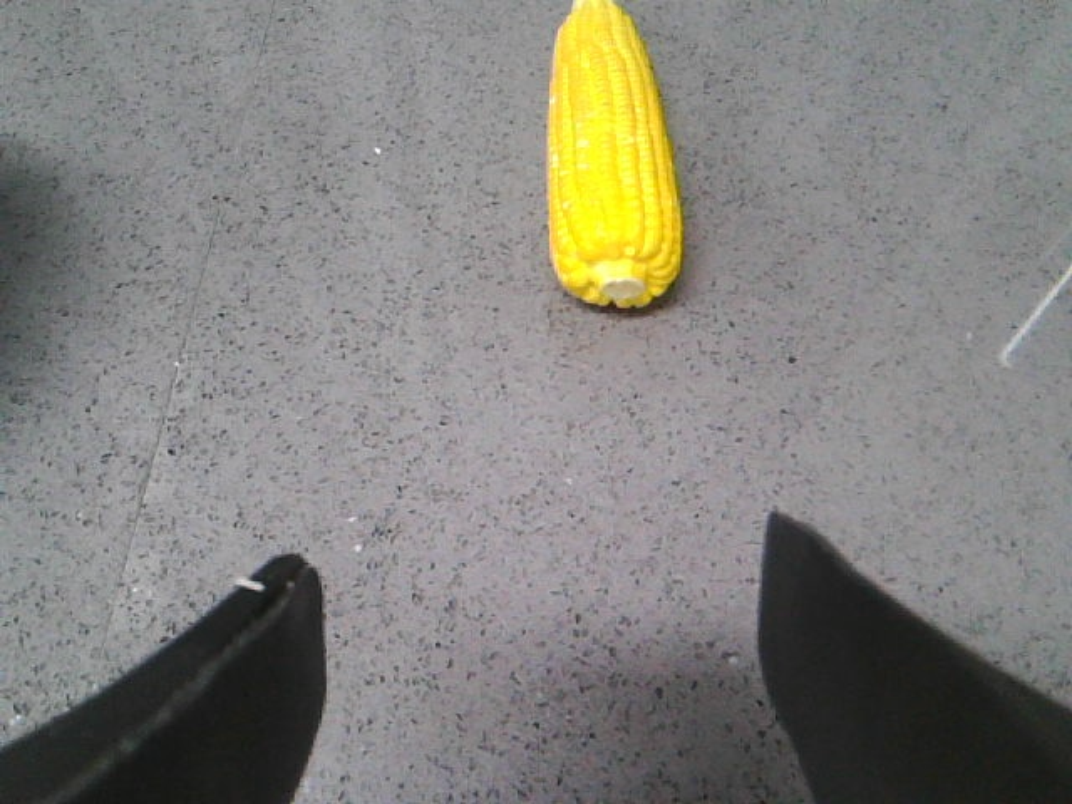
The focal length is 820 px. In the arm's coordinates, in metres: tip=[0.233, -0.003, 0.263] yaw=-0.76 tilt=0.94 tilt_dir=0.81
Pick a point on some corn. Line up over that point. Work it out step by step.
Corn: at (615, 159)
Spot straight below the gripper: (556, 777)
Error right in the image: about 0.030 m
Error up in the image: about 0.208 m
Image right, in the arm's axes = (cos(yaw), sin(yaw)) = (cos(-0.76), sin(-0.76)) = (0.725, -0.689)
Image up, in the arm's axes = (-sin(yaw), cos(yaw)) = (0.689, 0.725)
Move = error right * image right + error up * image up = 0.030 * (0.725, -0.689) + 0.208 * (0.689, 0.725) = (0.165, 0.130) m
Goal = tip + move = (0.233, -0.003) + (0.165, 0.130) = (0.398, 0.127) m
Distance to move = sqrt(0.165^2 + 0.130^2) = 0.210 m
Already lined up (within 0.02 m)? 0.210 >= 0.02, so no
